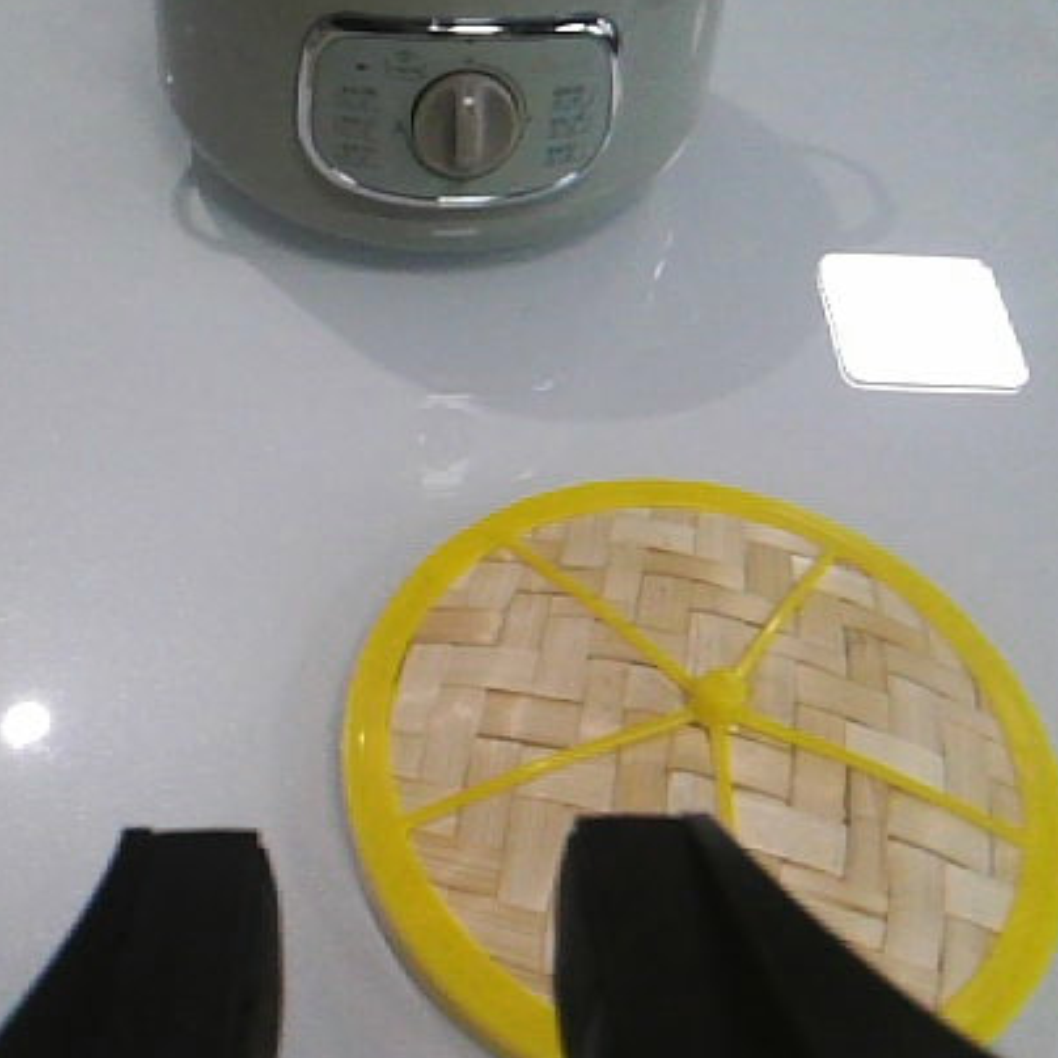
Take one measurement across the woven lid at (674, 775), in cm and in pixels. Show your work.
Physical span ≈ 22.1 cm
Edge pixels: (348, 813), (1045, 732)
Span in the image = √((1045 − 348)² + (813 − 732)²) = 702 px
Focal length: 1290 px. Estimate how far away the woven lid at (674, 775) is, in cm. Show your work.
Distance = focal length × physical span / span in the image = 1290 × 22.1 / 702 = 40.6 cm
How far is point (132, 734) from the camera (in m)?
0.417
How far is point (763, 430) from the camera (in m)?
0.510
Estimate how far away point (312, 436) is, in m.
0.497
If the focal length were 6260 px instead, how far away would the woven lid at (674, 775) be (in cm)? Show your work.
Distance = focal length × physical span / span in the image = 6260 × 22.1 / 702 = 197.1 cm
